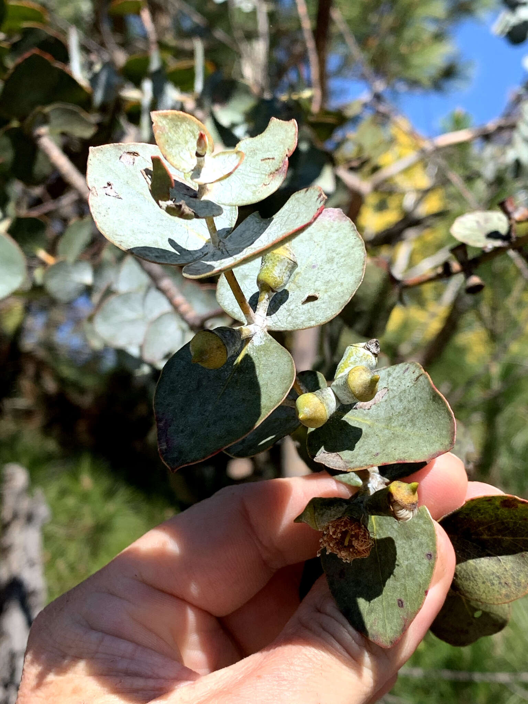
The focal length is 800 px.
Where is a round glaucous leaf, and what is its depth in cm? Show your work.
Pixel: (141, 210)
Edge pixels: (88, 157), (198, 257)
Size in pixels = sqrt((198 - 88)^2 + (257 - 157)^2) = 149 px
Physical size ≈ 3.5 cm
Distance = focal length * physical size / size in pixels = 800 * 3.5 / 149 = 18.8 cm
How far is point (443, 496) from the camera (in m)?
0.252
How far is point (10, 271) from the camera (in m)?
0.272
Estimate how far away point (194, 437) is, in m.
0.187
